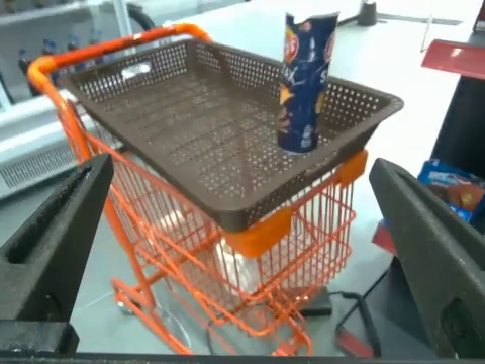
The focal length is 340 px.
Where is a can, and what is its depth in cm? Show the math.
Position in the image: (306, 82)
Opposite edges: (283, 74), (325, 82)
Apparent span = √((325 − 283)² + (82 − 74)²) = 43 px
True span ≈ 5.6 cm
Distance from the camera = focal length × true span ÷ apparent span = 340 × 5.6 ÷ 43 = 44.3 cm
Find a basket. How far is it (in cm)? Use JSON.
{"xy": [185, 120], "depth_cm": 63.8}
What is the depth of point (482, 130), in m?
0.74
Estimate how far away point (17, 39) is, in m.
1.35
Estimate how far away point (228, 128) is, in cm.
60.4
